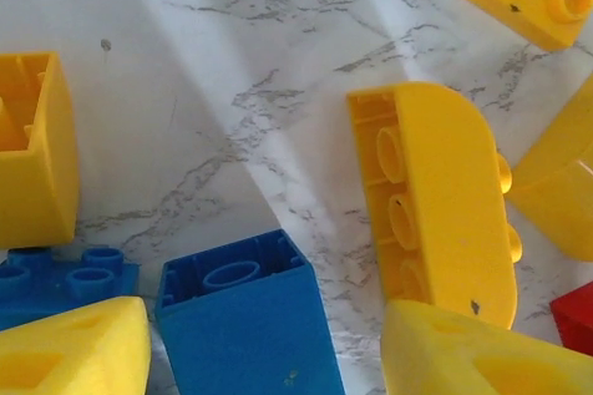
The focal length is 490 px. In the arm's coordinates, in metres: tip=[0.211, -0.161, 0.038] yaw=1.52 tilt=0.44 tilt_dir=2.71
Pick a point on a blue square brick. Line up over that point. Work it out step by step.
Blue square brick: at (251, 366)
Where the gripper would land: (264, 323)
Offset right in the image ≈ -0.003 m
Offset up in the image ≈ -0.008 m
Image right, in the arm's axes = (cos(yaw), sin(yaw)) = (cos(1.52), sin(1.52)) = (0.051, 0.999)
Image up, in the arm's axes = (-sin(yaw), cos(yaw)) = (-0.999, 0.051)
Move = offset right × image right + offset up × image up = -0.003 × (0.051, 0.999) + (-0.008) × (-0.999, 0.051) = (0.008, -0.003) m
Goal = tip + move = (0.211, -0.161) + (0.008, -0.003) = (0.219, -0.164) m
Distance to move = √(0.008² + (-0.003)²) = 0.009 m
Already lined up (within 0.02 m)? 0.009 < 0.02, so yes
